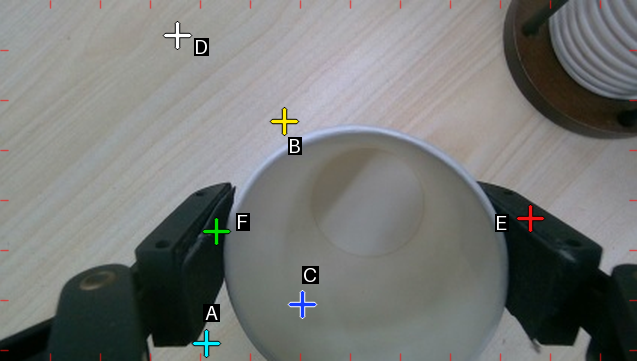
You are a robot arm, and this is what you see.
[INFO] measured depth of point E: 7 cm
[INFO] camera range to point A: 16 cm
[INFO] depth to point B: 17 cm
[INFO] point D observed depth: 18 cm
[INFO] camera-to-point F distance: 8 cm
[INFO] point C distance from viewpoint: 10 cm
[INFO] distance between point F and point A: 11 cm
